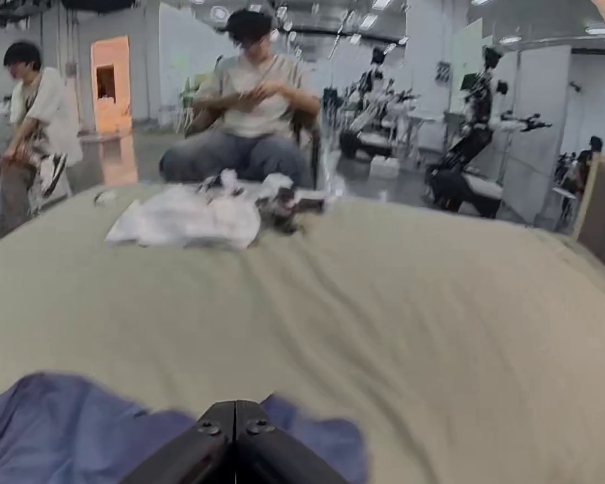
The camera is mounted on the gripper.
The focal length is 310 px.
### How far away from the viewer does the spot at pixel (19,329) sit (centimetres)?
32.6

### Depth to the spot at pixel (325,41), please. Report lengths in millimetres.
6327

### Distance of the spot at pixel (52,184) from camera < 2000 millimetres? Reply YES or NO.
YES

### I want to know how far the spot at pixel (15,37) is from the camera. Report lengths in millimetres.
3607

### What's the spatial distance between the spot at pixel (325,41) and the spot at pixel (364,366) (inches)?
300.1

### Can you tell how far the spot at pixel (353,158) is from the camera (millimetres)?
4046

